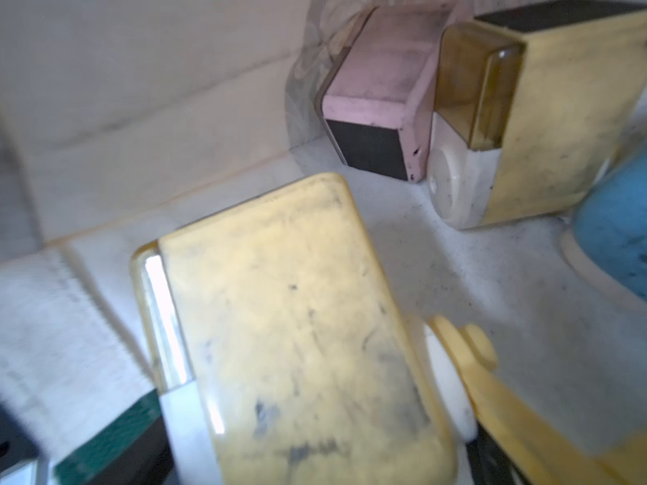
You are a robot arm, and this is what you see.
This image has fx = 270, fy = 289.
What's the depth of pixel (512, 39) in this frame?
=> 9 cm
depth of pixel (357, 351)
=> 6 cm
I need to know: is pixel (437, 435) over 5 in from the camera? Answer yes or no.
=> no
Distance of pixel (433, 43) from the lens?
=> 13 cm
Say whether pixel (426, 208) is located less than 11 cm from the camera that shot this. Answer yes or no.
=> no
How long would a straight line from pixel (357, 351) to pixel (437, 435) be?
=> 2 cm
